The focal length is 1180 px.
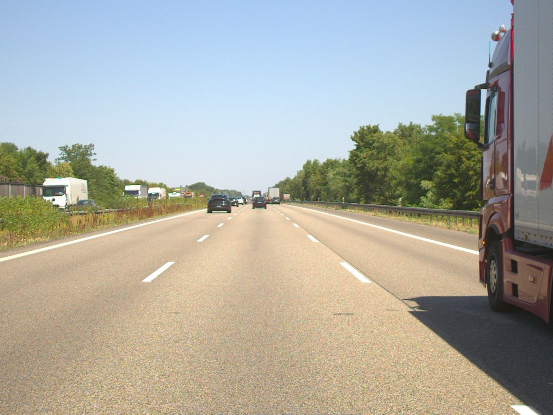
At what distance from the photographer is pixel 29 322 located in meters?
13.4

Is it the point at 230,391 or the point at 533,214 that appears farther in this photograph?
the point at 533,214

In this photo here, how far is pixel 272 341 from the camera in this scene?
11.7 meters

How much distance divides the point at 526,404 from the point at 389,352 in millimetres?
2739

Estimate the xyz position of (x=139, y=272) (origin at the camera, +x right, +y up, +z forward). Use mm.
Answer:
(-2489, -1169, 21504)

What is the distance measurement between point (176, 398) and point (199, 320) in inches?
206

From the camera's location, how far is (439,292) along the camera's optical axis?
17.6 m

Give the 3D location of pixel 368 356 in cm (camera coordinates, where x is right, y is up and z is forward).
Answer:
(85, -136, 1087)

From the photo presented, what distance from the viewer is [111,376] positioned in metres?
9.63

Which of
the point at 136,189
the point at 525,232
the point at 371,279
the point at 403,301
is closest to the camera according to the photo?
the point at 525,232

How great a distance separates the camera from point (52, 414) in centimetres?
785

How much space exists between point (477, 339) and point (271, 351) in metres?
2.32

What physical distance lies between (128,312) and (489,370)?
583 cm

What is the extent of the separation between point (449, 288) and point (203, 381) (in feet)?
31.8

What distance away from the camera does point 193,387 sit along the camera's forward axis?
29.8 ft

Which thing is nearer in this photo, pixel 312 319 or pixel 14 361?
pixel 14 361

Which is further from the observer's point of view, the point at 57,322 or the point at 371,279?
the point at 371,279

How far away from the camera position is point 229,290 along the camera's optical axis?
17.9 meters

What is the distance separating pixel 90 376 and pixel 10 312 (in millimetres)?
5285

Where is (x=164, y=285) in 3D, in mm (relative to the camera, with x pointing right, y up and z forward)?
(-1775, -1223, 18789)

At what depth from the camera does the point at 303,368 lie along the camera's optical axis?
1004cm

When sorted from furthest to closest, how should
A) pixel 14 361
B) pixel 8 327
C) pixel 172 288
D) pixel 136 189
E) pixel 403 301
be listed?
pixel 136 189 → pixel 172 288 → pixel 403 301 → pixel 8 327 → pixel 14 361

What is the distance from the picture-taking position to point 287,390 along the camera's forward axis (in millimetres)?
8944
